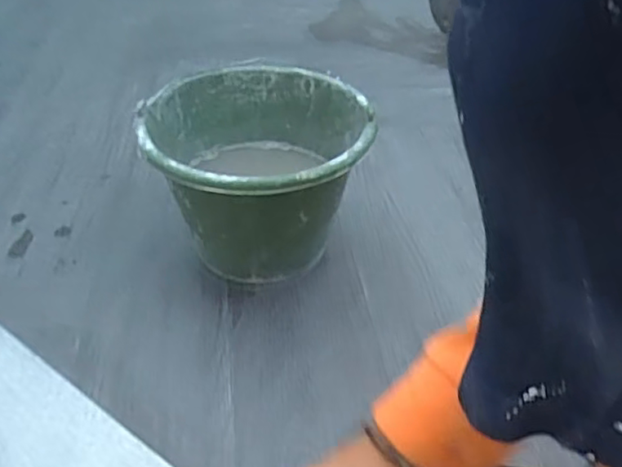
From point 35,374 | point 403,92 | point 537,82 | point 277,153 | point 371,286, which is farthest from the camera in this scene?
point 403,92

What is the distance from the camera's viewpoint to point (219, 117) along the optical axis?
2.491 ft

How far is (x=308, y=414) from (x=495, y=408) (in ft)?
1.15

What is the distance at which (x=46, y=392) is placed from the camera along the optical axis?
1.898ft

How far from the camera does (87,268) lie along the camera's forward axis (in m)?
0.72

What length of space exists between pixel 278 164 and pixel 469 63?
63.1 centimetres

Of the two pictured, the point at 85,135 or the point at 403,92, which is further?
the point at 403,92

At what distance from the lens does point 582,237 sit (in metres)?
0.17

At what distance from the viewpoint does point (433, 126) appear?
39.57 inches

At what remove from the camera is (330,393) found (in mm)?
581

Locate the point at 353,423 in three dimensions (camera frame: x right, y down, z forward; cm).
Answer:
(3.8, 17.1, 55.3)

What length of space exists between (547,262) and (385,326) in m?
0.47

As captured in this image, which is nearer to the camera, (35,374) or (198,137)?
(35,374)

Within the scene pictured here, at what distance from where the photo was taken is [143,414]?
55.9cm

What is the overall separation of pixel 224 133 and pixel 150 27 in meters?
0.87

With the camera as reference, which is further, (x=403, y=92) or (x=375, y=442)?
(x=403, y=92)

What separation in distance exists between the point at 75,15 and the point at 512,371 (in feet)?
5.08

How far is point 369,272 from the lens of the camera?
706 mm

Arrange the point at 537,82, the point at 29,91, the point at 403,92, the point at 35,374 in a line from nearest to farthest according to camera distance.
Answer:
the point at 537,82 → the point at 35,374 → the point at 403,92 → the point at 29,91

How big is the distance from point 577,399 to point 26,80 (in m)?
1.23

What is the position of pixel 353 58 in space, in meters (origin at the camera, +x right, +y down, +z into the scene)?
(0.085, -0.347, 1.218)

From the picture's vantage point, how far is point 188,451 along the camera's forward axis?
1.746 ft

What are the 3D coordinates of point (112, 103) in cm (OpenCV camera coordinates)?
(-37.4, -24.5, 115.6)
